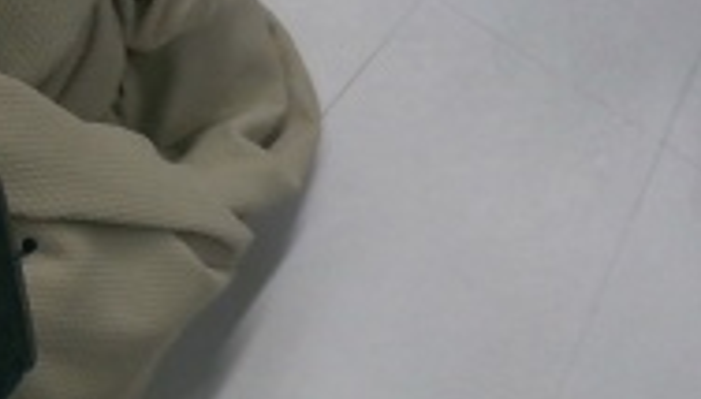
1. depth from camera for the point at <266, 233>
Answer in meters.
0.207m
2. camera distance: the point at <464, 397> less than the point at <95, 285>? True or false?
false
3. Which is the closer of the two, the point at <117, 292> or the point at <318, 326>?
the point at <117, 292>
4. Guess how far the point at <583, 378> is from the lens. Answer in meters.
0.207m
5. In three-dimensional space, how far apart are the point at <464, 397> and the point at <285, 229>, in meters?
0.062m
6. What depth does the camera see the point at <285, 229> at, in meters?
0.209m
